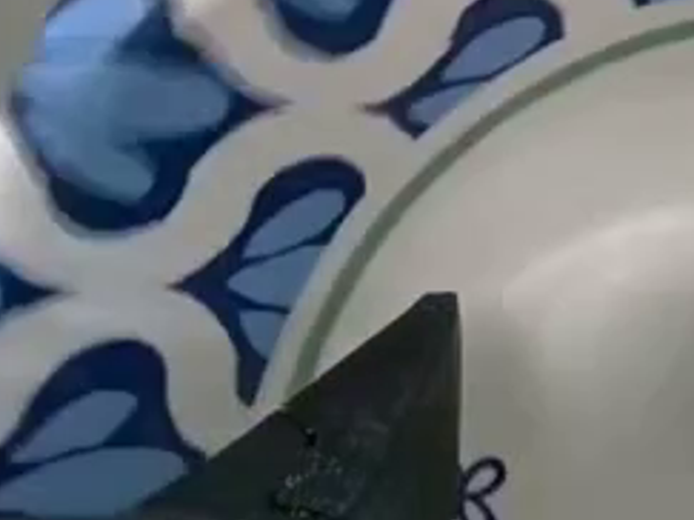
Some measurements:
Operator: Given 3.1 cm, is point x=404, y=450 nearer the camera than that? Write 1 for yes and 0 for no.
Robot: 0
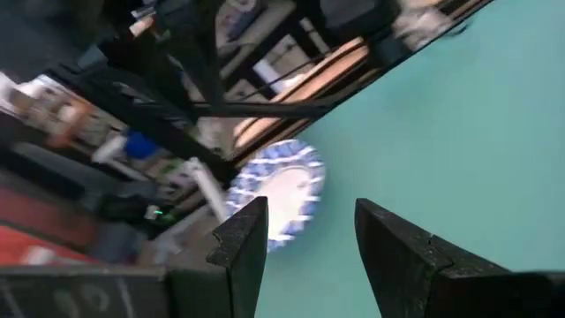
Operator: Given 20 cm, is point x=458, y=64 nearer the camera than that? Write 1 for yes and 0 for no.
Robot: 0
